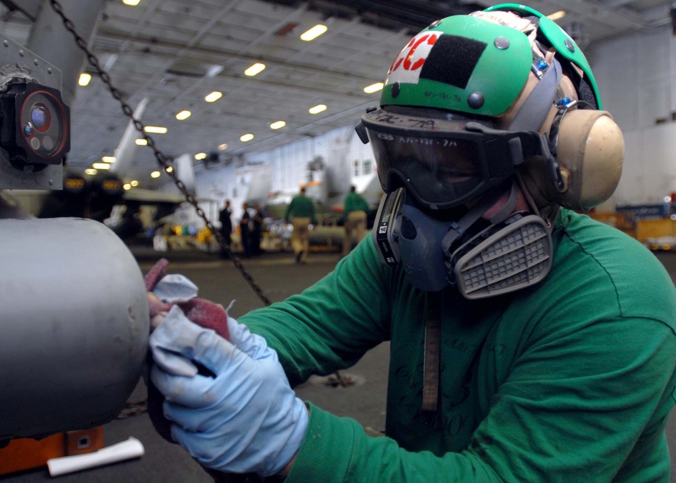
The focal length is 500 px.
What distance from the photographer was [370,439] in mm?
793

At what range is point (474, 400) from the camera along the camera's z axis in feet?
3.21

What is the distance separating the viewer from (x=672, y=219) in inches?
493

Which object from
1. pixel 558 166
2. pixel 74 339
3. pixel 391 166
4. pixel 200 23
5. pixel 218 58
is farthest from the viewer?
pixel 218 58

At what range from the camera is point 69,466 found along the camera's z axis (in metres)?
2.09

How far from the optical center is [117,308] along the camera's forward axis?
62 cm

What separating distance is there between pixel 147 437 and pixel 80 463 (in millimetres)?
370

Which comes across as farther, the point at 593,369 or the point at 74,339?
the point at 593,369

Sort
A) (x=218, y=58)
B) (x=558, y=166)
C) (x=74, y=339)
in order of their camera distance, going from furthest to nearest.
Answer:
1. (x=218, y=58)
2. (x=558, y=166)
3. (x=74, y=339)

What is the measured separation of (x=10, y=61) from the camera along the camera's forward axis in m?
1.24

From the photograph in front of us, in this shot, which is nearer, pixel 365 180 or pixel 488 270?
pixel 488 270

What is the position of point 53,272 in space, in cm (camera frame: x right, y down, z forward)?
(-35, 4, 61)

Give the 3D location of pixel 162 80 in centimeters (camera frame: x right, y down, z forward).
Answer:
(-545, -499, 1561)

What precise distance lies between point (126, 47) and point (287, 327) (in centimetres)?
1337

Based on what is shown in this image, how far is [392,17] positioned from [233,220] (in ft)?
68.9

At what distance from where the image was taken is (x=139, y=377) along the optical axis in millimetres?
672

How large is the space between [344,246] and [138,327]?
11.3 m

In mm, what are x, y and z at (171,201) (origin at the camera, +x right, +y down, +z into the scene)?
(-5341, -1289, 16109)

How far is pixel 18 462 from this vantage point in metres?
2.08

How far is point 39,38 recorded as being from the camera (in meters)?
2.36

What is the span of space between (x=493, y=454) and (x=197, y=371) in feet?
1.48

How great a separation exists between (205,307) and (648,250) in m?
0.79
